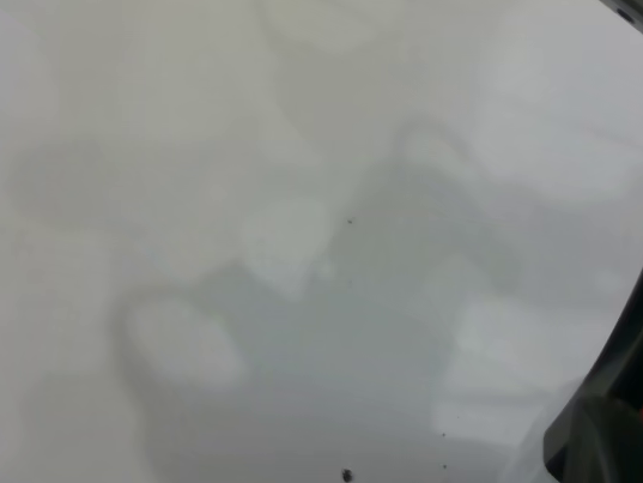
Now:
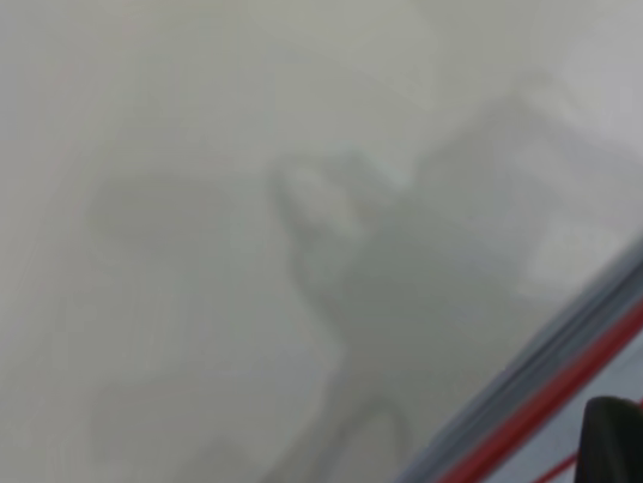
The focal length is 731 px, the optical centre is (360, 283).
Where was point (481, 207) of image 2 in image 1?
[365, 204]
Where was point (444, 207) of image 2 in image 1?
[320, 207]
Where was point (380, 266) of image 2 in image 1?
[241, 285]
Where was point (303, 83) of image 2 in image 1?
[141, 63]
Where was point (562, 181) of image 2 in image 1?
[457, 167]
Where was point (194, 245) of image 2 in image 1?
out of view
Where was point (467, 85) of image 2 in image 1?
[346, 60]
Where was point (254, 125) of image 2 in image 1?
[75, 118]
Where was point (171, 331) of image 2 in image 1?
out of view
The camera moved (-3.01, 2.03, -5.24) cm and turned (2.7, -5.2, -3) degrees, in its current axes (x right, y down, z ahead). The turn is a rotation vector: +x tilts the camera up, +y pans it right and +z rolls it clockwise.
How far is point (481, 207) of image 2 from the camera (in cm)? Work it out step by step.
Same point in image 1: (365, 204)
Lens distortion: small
Without the rotation = (365, 204) rotated by (-2.7, 5.2, 3) degrees = (435, 241)
Shift in x = 435 − 481 = -46 px
Pixels from centre = 435 − 360 = 75 px
Depth = (focal length × move right − pixels from centre × move ahead) / shift = (731 × (-3.01) − 75 × (-5.24)) / (-46) = (-2200.31 − (-393)) / (-46) = -1807.31 / (-46) = 39.3 cm
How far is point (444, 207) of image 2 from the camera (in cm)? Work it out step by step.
Same point in image 1: (320, 207)
Lens distortion: small
Without the rotation = (320, 207) rotated by (-2.7, 5.2, 3) degrees = (390, 241)
Shift in x = 390 − 444 = -54 px
Pixels from centre = 390 − 360 = 30 px
Depth = (focal length × move right − pixels from centre × move ahead) / shift = (731 × (-3.01) − 30 × (-5.24)) / (-54) = (-2200.31 − (-157.2)) / (-54) = -2043.11 / (-54) = 37.8 cm
